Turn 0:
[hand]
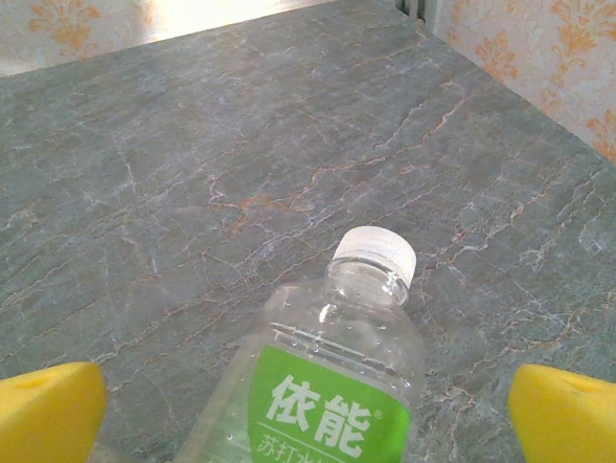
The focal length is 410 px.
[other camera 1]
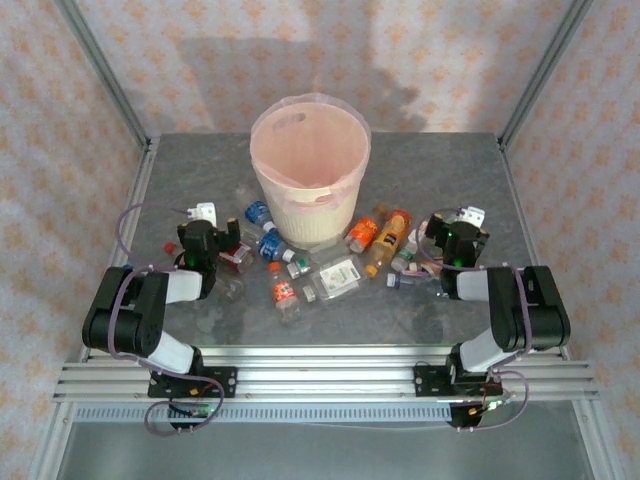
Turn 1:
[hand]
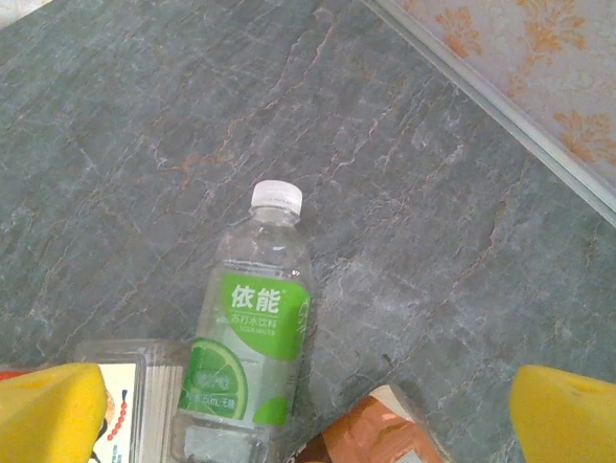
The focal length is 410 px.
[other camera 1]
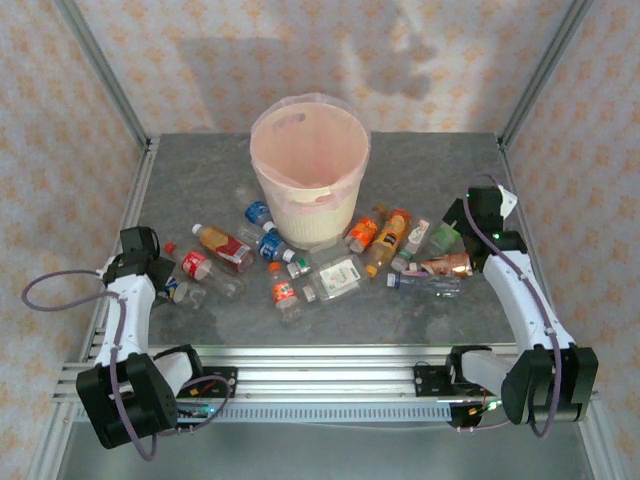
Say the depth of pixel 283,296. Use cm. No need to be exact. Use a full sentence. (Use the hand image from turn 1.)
The z-distance from the camera to pixel 283,296 is 22 cm.
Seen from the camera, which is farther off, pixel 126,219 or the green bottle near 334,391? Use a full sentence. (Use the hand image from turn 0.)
Out of pixel 126,219 and the green bottle near 334,391, the one further from the camera is pixel 126,219.
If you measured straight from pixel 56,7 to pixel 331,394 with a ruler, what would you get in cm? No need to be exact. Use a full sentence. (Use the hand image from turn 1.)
Taking depth into account, pixel 56,7 and pixel 331,394 are 45 cm apart.
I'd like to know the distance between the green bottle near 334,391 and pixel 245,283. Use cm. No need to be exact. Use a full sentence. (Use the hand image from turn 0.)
The 3D distance between the green bottle near 334,391 and pixel 245,283 comes to 10 cm.
